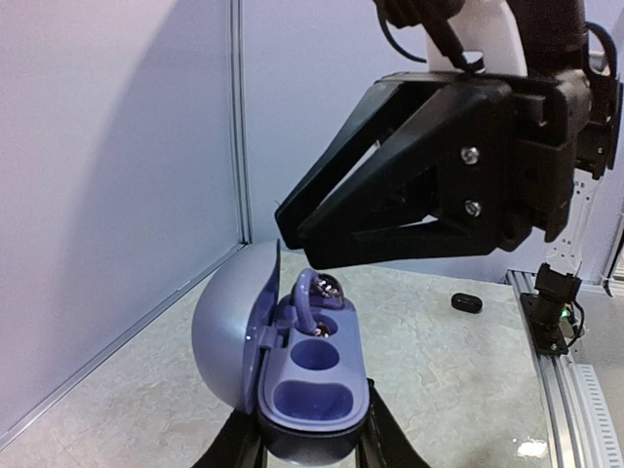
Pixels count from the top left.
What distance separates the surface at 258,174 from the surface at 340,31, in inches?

17.1 inches

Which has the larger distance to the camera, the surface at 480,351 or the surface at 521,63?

the surface at 480,351

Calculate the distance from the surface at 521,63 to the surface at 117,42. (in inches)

24.0 inches

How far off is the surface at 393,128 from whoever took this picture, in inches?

5.1 inches

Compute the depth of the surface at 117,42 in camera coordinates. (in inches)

17.9 inches

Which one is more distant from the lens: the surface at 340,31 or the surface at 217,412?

the surface at 340,31

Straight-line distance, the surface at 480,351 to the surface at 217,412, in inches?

17.2 inches

